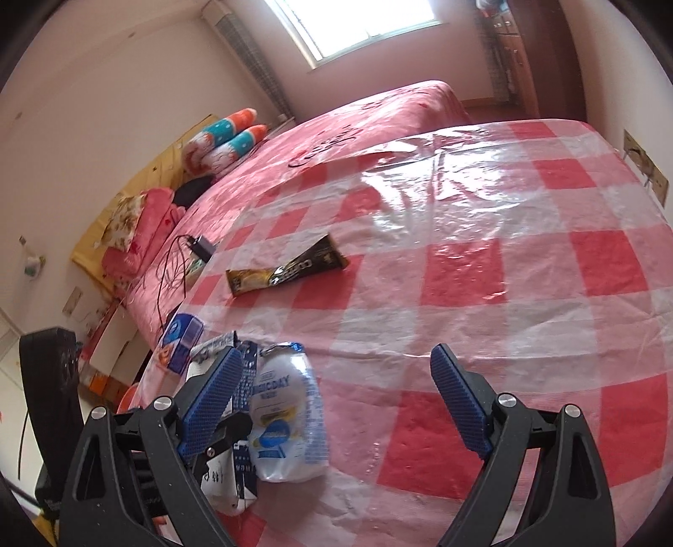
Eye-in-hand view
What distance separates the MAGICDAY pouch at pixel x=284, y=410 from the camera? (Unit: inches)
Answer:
I'd estimate 5.4 inches.
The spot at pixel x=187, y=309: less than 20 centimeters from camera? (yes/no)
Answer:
no
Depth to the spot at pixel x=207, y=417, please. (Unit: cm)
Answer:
7.3 centimeters or so.
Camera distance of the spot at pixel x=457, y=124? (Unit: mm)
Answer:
1034 millimeters from the camera.
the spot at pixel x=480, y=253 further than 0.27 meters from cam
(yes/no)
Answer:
no
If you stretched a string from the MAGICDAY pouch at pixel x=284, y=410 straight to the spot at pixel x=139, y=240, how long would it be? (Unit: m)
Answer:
Around 1.685 meters.
